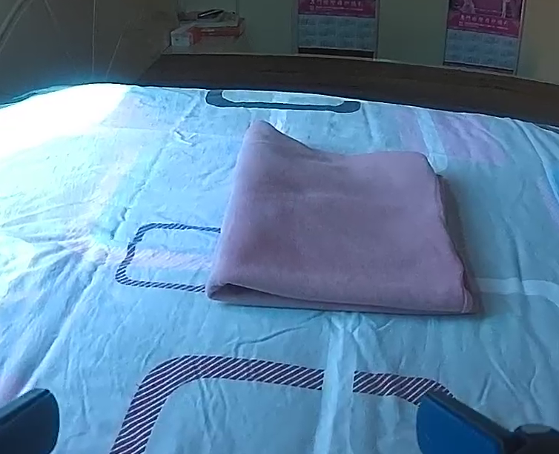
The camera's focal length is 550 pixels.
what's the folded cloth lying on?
a patterned bedsheet
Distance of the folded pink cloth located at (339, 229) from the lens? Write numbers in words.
fifty-four centimetres
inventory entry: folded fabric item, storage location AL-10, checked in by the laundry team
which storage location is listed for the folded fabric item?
it's listed under storage location AL-10.
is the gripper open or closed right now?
it's open, with its two fingers wide apart.
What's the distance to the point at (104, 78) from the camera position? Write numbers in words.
one hundred eighty centimetres
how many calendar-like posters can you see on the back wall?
two
